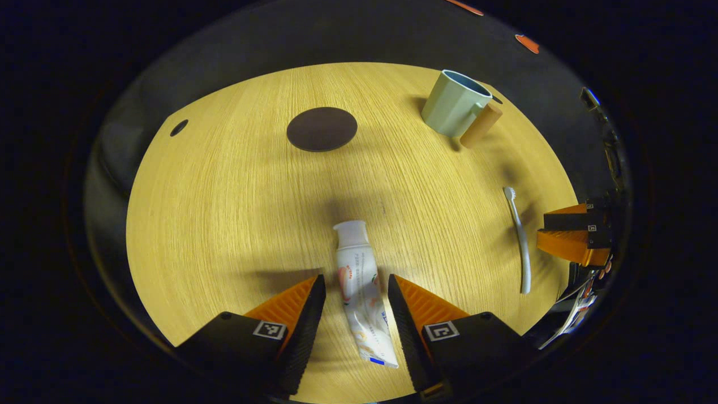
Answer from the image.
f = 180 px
Need depth of the surface at [461, 256] from the camera. [mm] Answer: Looks like 178 mm.
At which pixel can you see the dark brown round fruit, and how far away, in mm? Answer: The camera can't see the dark brown round fruit from here.
In the actual world, the surface at [504, 266] is how far from the desktop at [222, 214] (mm)? Answer: I get 383 mm.
Does the surface at [287, 75] lie beyond 130 mm of the camera? Yes or no? Answer: Yes.
